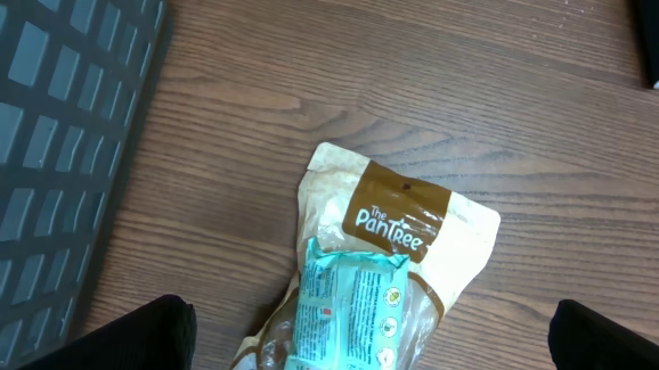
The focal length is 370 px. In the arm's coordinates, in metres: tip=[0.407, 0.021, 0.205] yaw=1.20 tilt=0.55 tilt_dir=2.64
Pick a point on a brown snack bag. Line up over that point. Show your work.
Brown snack bag: at (373, 210)
Going straight down, the gripper lands at: (346, 258)
Offset right in the image ≈ 0.019 m
Offset up in the image ≈ 0.033 m
Image right, in the arm's axes = (cos(yaw), sin(yaw)) = (cos(1.20), sin(1.20)) = (0.362, 0.932)
Image up, in the arm's axes = (-sin(yaw), cos(yaw)) = (-0.932, 0.362)
Move = offset right × image right + offset up × image up = 0.019 × (0.362, 0.932) + 0.033 × (-0.932, 0.362) = (-0.024, 0.030) m
New position = tip + move = (0.407, 0.021) + (-0.024, 0.030) = (0.383, 0.051) m
Distance to move = √((-0.024)² + 0.030²) = 0.038 m
Lined up before the move (within 0.02 m)? 0.038 ≥ 0.02, so no
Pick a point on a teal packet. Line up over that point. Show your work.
Teal packet: at (346, 340)
Going straight down, the gripper lands at: (346, 258)
Offset right in the image ≈ -0.001 m
Offset up in the image ≈ -0.054 m
Image right, in the arm's axes = (cos(yaw), sin(yaw)) = (cos(1.20), sin(1.20)) = (0.362, 0.932)
Image up, in the arm's axes = (-sin(yaw), cos(yaw)) = (-0.932, 0.362)
Move = offset right × image right + offset up × image up = -0.001 × (0.362, 0.932) + (-0.054) × (-0.932, 0.362) = (0.050, -0.020) m
New position = tip + move = (0.407, 0.021) + (0.050, -0.020) = (0.457, 0.001) m
Distance to move = √(0.050² + (-0.020)²) = 0.054 m
Lined up before the move (within 0.02 m)? 0.054 ≥ 0.02, so no
